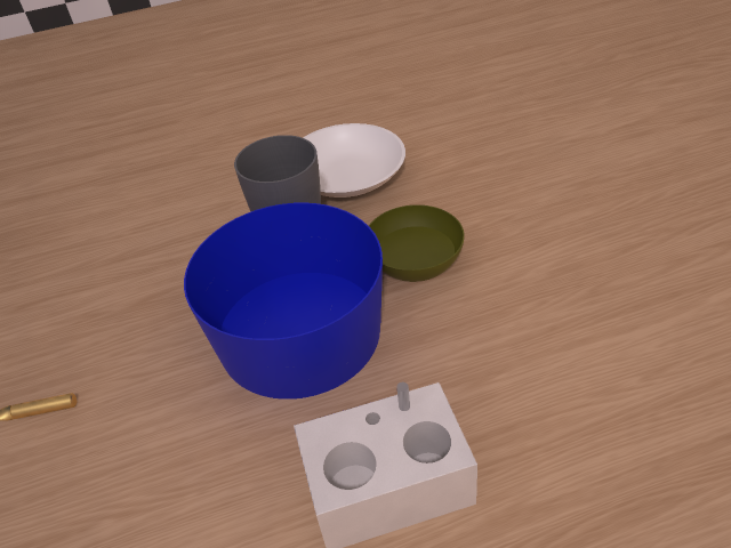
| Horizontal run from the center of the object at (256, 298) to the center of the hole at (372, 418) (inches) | 4.7 inches |
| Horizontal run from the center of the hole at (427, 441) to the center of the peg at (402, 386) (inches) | 1.0 inches |
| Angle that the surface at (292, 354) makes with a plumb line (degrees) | 6 deg |
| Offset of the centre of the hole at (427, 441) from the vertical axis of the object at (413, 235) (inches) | 7.8 inches |
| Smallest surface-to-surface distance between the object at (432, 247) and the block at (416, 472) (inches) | 4.7 inches |
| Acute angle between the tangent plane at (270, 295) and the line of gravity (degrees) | 90 deg |
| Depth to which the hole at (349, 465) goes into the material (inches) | 0.9 inches |
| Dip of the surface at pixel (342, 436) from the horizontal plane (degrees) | 1 deg |
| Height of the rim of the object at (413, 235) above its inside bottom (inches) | 0.7 inches |
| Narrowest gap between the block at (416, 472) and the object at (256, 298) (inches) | 1.7 inches |
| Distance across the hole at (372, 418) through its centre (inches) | 0.3 inches |
